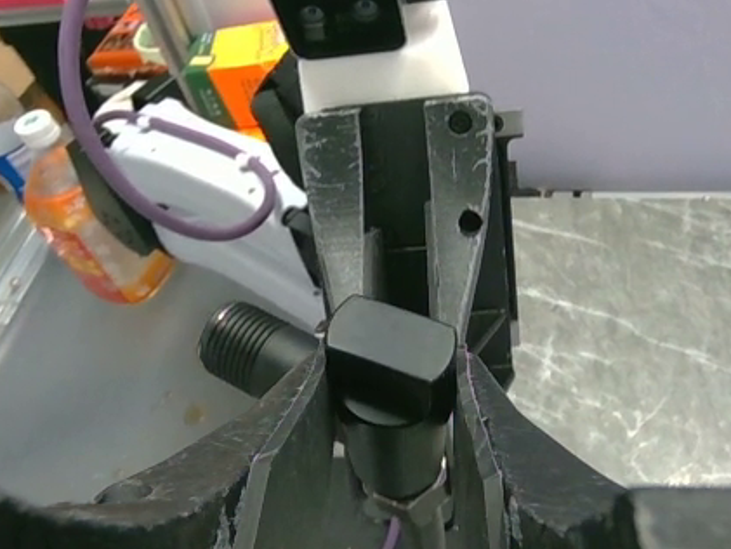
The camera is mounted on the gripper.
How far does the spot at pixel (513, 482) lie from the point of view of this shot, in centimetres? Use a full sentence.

The distance between the lens and the spot at pixel (513, 482) is 7.9 centimetres.

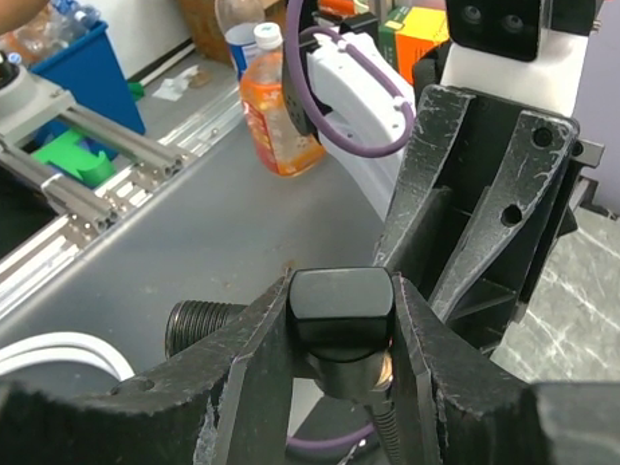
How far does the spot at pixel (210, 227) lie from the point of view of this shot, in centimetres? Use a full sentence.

The distance between the lens and the spot at pixel (210, 227) is 71.3 centimetres.

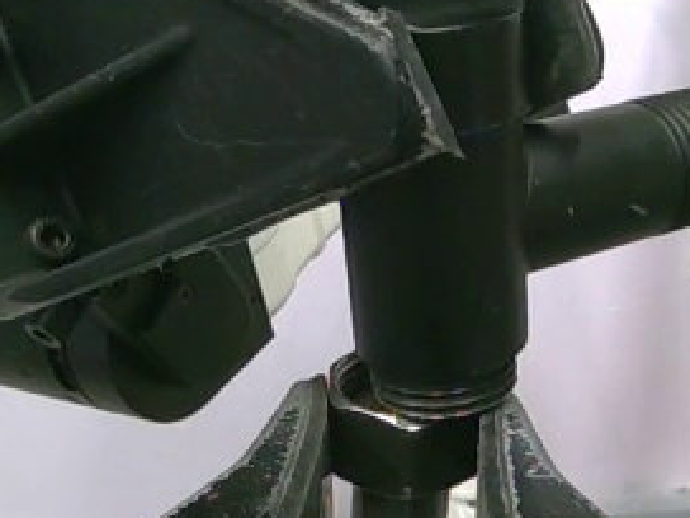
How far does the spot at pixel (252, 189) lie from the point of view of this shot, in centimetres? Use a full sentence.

The distance between the lens and the spot at pixel (252, 189) is 12.4 centimetres.

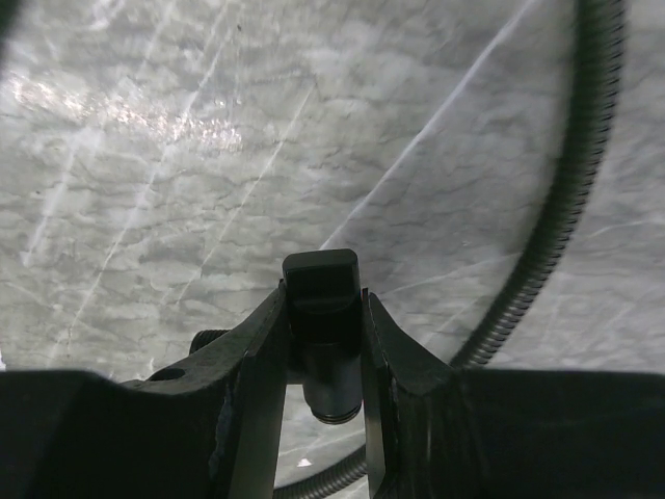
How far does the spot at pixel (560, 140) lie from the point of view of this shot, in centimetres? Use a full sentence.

The distance between the lens and the spot at pixel (560, 140) is 15.6 centimetres.

